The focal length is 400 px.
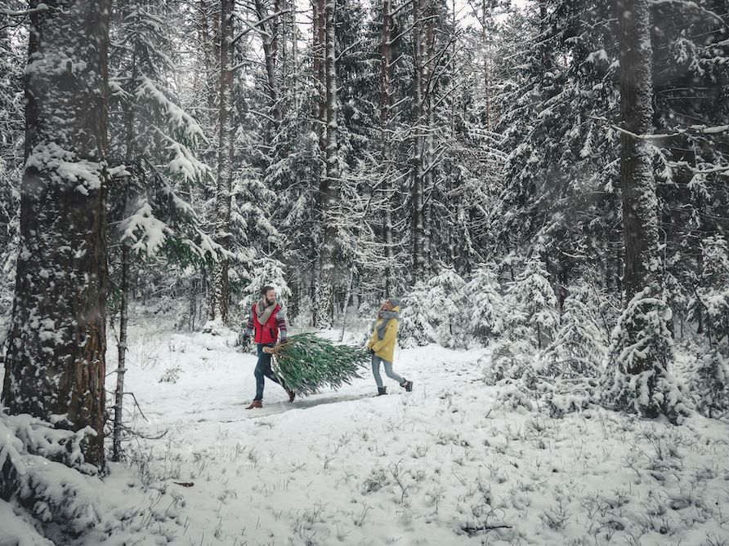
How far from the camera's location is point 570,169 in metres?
11.9

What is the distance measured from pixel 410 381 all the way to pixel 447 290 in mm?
6833

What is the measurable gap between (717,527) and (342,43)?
2043cm

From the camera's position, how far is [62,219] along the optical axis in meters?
3.42

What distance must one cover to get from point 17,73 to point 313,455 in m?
19.3

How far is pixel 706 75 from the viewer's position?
938 cm

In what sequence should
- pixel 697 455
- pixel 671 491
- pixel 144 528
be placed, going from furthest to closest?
pixel 697 455 > pixel 671 491 > pixel 144 528

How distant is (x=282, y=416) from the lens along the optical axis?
6.44 metres

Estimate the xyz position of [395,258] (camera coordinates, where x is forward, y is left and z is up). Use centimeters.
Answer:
(1534, -118, 57)

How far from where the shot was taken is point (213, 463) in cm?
464

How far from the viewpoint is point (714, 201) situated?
34.2 feet

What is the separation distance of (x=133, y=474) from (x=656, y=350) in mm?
6879

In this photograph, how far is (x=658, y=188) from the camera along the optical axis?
9357mm

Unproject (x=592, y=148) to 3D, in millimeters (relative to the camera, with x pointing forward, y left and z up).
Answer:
(11480, -6545, 3598)

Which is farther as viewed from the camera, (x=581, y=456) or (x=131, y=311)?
(x=131, y=311)

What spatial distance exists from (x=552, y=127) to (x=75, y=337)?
13.6m

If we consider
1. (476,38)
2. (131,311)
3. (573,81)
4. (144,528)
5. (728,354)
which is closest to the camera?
(144,528)

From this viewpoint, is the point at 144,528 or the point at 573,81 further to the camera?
the point at 573,81

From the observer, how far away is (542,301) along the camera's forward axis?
36.0 feet

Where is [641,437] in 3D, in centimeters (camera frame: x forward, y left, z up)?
(511, -354, -210)

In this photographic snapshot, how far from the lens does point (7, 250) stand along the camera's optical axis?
1564 centimetres

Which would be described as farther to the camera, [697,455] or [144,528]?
[697,455]

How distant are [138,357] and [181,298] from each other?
49.2ft
